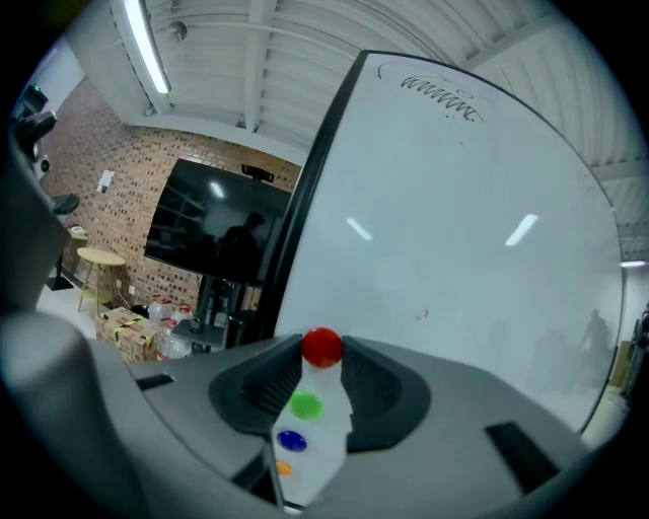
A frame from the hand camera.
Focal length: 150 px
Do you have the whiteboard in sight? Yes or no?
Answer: yes
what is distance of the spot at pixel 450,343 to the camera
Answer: 84 mm
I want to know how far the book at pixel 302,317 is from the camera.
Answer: This photo doesn't show any book.
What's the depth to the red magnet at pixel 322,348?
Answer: 101 mm
